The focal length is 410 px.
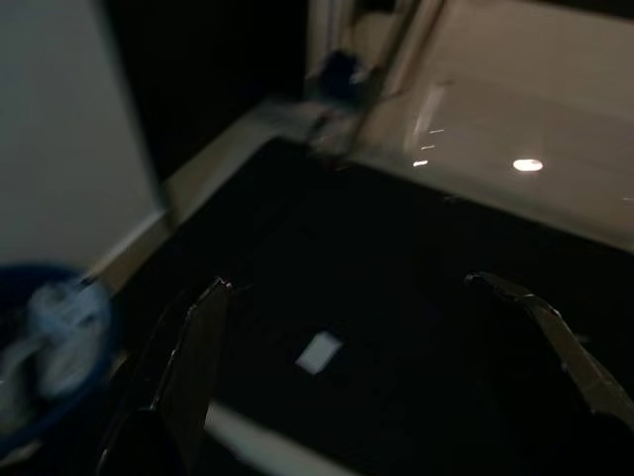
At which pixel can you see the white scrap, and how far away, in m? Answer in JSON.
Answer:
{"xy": [319, 351], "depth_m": 0.918}

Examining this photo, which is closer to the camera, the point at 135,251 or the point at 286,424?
the point at 286,424

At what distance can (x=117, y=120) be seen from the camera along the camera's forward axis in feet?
2.75

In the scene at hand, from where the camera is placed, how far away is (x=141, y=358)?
0.08 metres

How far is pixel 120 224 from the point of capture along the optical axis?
95.9 cm

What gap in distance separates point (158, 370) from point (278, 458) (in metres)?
0.82

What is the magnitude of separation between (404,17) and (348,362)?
0.84 meters

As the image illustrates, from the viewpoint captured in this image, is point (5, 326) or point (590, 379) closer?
point (590, 379)

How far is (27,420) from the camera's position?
561mm

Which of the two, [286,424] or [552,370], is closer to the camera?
[552,370]

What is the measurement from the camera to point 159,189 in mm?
1035

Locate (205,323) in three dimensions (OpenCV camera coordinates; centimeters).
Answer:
(-2.5, 1.9, 8.7)

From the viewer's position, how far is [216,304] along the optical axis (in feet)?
0.35

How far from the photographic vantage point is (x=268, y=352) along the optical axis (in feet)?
3.00

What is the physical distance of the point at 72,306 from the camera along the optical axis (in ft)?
2.17

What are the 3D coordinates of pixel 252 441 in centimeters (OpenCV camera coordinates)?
(-14.1, 40.3, 80.0)

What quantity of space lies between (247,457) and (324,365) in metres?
0.24

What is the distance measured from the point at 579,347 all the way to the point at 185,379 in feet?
0.24
